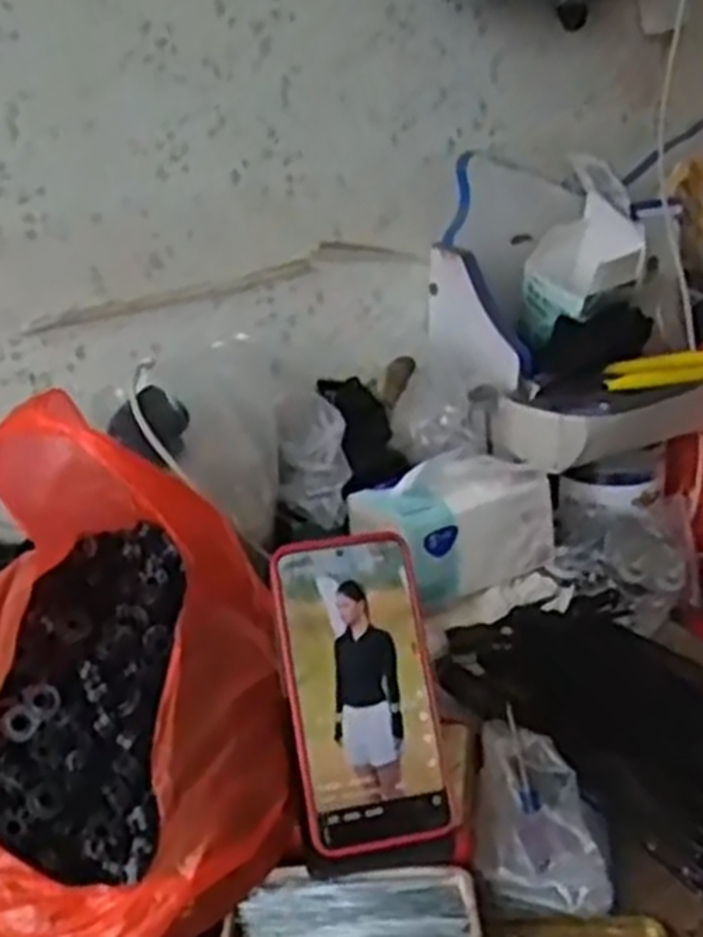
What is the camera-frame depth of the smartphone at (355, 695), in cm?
55.9
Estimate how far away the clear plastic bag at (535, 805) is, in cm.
59.6
